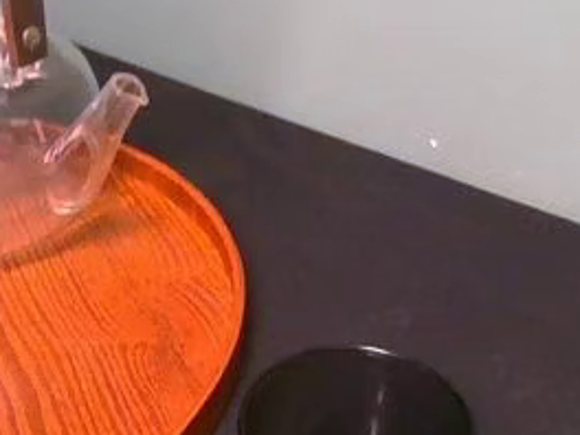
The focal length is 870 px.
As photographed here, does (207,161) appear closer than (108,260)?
No

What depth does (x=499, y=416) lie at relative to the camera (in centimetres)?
31.5

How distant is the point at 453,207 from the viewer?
455mm

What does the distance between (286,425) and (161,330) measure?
0.333 ft

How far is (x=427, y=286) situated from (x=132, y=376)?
140 millimetres

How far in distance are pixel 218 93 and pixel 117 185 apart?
15.7 centimetres

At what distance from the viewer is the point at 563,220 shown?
448 millimetres

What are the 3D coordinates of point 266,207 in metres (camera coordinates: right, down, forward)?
(-0.011, -0.004, 0.448)

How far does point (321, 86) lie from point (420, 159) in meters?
0.076

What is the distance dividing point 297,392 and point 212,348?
0.282ft

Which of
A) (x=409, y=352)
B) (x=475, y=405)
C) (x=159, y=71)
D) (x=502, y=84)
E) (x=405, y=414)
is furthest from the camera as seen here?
(x=159, y=71)

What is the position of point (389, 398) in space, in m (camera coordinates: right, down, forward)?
(0.031, 0.056, 0.261)

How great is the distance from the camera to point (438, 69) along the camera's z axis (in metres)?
0.481

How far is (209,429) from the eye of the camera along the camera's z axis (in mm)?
299

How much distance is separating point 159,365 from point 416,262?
0.139 metres

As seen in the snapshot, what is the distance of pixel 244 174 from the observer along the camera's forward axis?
0.480 metres

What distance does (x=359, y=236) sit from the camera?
426mm

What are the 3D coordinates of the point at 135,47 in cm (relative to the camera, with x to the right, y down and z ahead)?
(-10.4, -11.5, 62.3)

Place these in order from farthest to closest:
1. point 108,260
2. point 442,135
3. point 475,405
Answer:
point 442,135, point 108,260, point 475,405

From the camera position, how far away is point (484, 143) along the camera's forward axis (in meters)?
0.479

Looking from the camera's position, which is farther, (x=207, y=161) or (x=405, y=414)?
(x=207, y=161)

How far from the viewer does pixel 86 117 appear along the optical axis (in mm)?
360

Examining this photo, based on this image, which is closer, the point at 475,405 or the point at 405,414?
the point at 405,414
